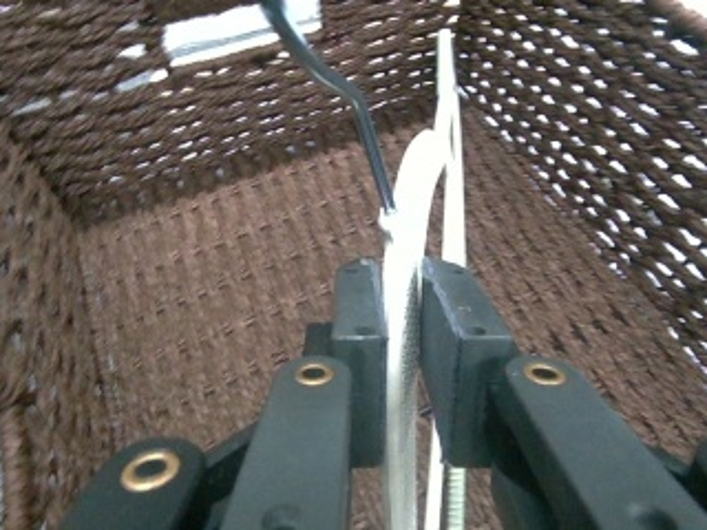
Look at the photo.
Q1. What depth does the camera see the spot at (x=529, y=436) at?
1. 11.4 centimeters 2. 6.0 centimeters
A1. 2

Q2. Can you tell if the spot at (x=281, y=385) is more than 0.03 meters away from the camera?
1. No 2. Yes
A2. 2

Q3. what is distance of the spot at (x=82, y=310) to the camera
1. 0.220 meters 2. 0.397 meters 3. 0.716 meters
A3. 1

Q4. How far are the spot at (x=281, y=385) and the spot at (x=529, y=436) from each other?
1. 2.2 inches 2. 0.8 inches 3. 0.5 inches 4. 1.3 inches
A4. 4

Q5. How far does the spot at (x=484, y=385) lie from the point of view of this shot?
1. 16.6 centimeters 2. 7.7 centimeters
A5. 2

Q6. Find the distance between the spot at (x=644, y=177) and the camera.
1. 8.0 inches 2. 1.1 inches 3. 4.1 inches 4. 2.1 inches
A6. 1

